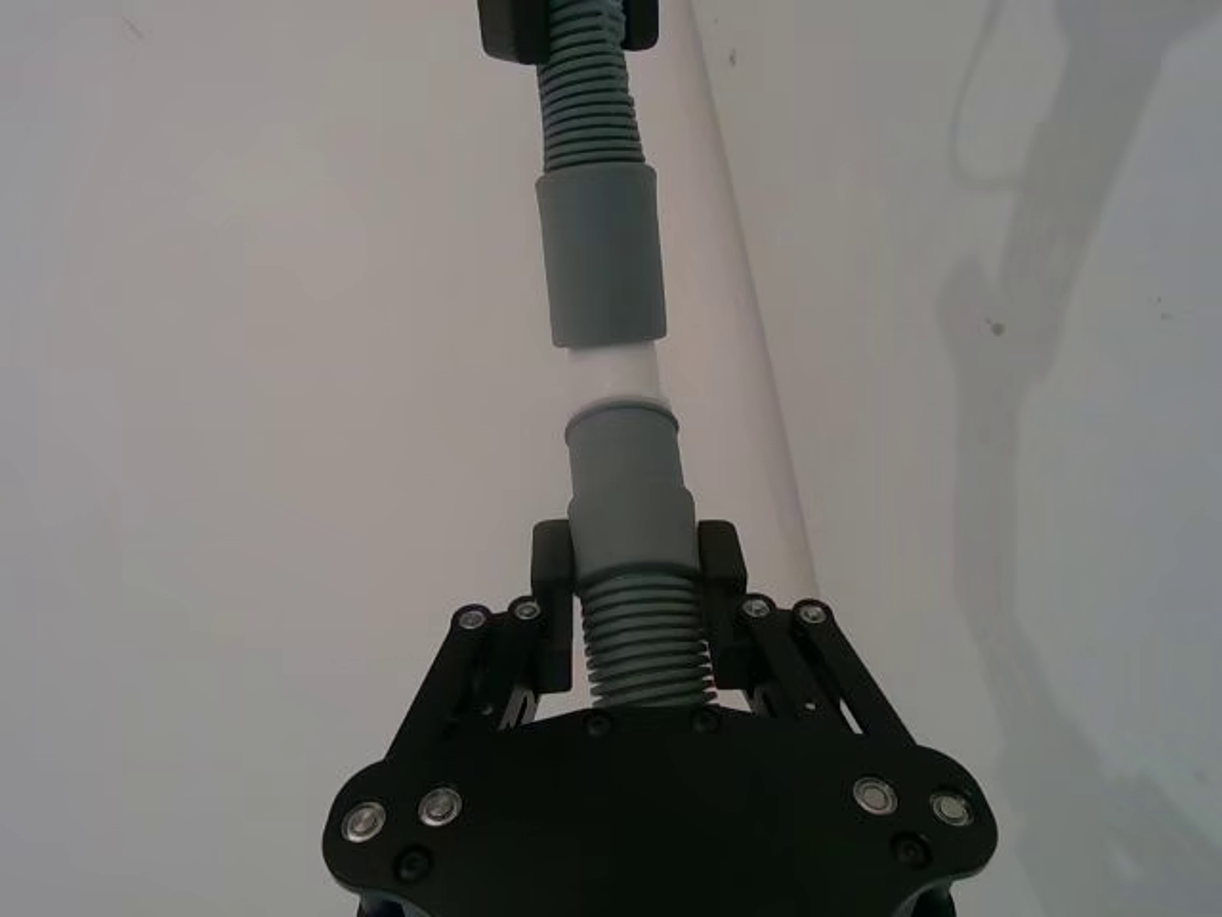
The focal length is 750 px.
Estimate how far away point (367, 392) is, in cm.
43.3
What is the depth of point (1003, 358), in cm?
25.2
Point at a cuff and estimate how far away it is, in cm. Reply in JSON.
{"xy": [602, 258], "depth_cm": 16.6}
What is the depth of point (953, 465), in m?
0.270
